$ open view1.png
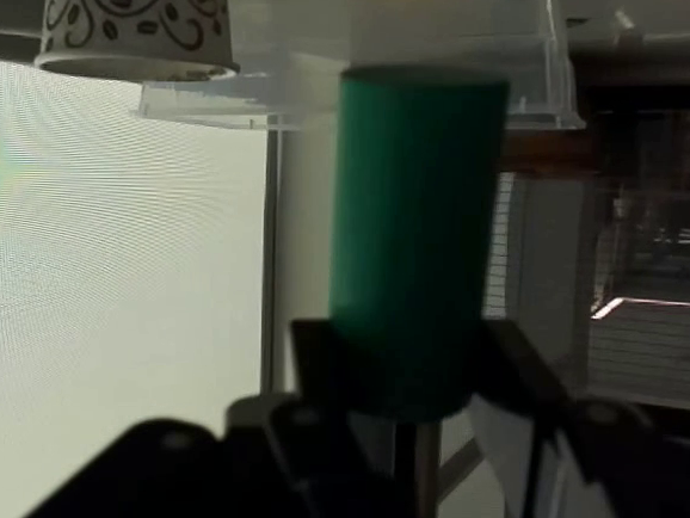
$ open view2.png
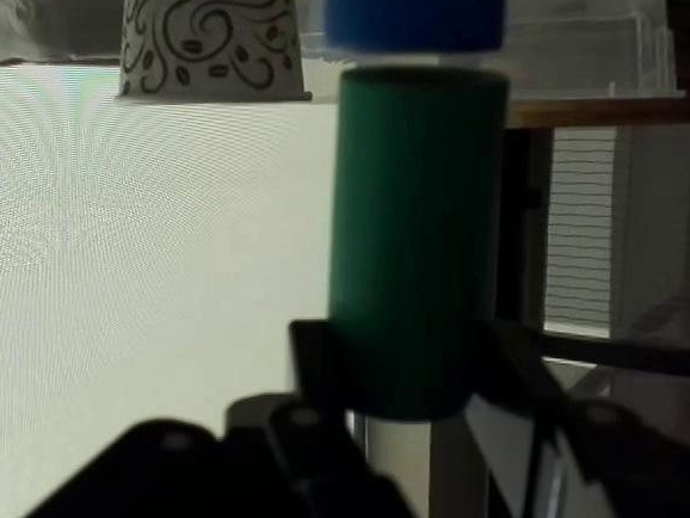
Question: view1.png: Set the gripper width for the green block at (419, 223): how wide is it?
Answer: 0.027 m.

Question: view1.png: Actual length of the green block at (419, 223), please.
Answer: 0.059 m.

